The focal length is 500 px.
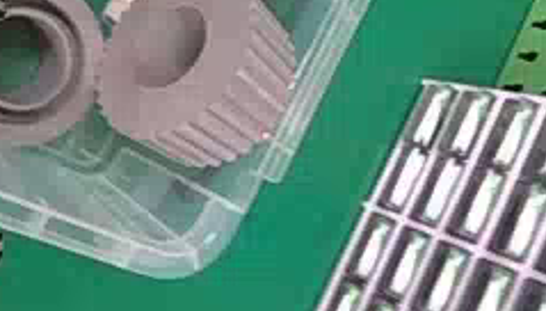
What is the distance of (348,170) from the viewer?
1.832 feet

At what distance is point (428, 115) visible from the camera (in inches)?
22.33

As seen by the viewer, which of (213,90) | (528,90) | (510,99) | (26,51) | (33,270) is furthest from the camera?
(528,90)

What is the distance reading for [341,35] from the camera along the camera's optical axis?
0.979ft

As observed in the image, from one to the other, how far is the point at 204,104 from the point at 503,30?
0.59 m

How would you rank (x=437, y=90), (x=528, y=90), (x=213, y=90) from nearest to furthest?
(x=213, y=90), (x=437, y=90), (x=528, y=90)

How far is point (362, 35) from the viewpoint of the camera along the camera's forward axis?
0.52 metres

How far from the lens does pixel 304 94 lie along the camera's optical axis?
0.29m

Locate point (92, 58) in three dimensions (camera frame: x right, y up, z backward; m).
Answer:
(-0.105, 0.057, -0.276)

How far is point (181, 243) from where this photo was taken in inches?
10.55

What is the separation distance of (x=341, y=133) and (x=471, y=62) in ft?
0.80

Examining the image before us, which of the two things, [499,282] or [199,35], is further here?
[499,282]

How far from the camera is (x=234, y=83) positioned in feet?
0.78

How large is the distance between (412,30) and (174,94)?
0.40 m

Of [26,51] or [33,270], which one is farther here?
[33,270]

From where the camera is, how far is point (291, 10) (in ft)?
1.01

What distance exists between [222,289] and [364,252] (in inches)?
6.72

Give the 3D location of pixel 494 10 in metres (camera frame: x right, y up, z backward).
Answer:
(0.286, 0.190, -0.668)

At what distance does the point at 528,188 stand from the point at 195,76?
371mm

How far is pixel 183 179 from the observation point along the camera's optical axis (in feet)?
0.99

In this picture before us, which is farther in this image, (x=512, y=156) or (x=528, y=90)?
(x=528, y=90)

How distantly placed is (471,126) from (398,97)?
8.7cm

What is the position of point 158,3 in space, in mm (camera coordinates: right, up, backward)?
(-65, 87, -272)
